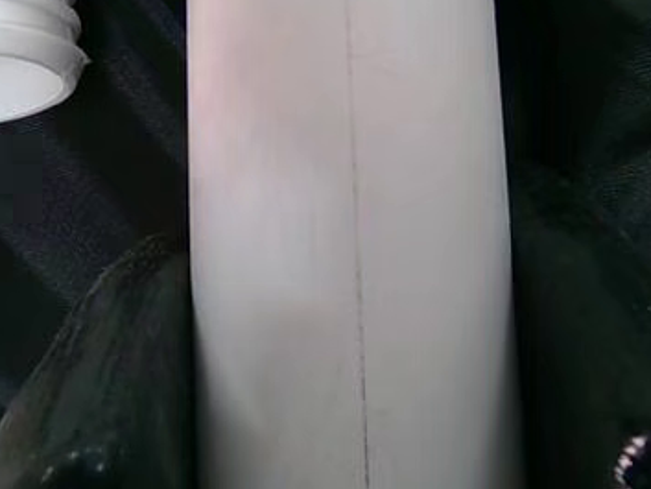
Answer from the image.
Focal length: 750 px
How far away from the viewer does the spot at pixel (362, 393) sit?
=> 7.0 centimeters
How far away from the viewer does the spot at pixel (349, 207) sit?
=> 7.0 centimeters
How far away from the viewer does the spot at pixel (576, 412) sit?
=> 6.5 centimeters
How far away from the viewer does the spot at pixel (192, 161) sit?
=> 7.7 centimeters
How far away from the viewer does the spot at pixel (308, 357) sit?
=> 7.0 centimeters
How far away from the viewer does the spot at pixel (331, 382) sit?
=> 7.0 centimeters
